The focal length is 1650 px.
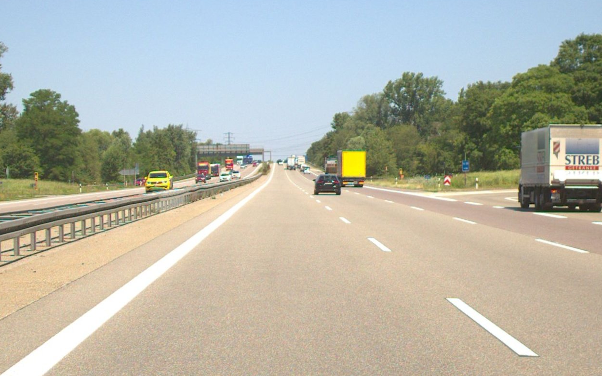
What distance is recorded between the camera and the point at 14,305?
18.4 metres

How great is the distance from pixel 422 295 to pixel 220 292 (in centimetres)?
251

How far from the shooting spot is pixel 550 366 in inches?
510

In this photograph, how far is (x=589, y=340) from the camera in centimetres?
1505

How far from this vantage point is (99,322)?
1642 centimetres

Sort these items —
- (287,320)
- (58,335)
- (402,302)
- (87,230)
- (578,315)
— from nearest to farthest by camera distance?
1. (58,335)
2. (287,320)
3. (578,315)
4. (402,302)
5. (87,230)

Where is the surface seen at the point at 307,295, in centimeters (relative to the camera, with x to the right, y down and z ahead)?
(8, 129, 1998)

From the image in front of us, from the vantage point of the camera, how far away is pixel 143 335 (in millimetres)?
15253

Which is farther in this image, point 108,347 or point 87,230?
point 87,230

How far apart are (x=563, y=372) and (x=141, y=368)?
10.6 ft

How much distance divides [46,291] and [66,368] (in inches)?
311

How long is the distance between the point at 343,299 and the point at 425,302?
1.01m

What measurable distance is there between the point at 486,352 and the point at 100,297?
22.6ft

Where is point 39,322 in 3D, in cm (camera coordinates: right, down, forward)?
(-261, 133, 1646)

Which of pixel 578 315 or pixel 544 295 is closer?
pixel 578 315

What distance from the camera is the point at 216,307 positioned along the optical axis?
18.2 metres

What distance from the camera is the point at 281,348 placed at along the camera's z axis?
14.1 metres

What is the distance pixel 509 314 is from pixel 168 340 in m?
4.53

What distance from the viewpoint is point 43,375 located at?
41.2 ft

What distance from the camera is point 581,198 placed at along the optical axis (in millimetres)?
63619

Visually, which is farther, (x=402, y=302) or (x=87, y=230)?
(x=87, y=230)

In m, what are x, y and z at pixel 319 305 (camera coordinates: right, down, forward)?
(0.21, 1.32, 18.69)

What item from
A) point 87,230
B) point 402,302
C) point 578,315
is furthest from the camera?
point 87,230
